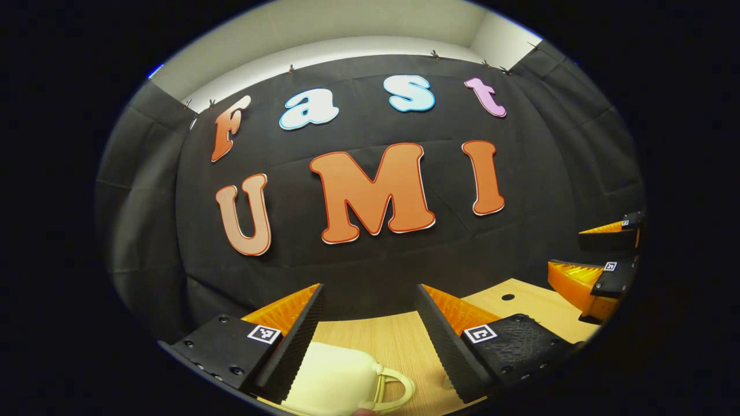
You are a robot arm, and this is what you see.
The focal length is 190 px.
The wooden table seen at (399, 341): less than 70 centimeters from camera?
yes
What distance separates point (322, 95) from the wooden table seen at (399, 341) (cm)?
104.3 centimeters
Please determine how far apart point (478, 95) and point (324, 244) are. I need it in cm.
97.1 centimeters
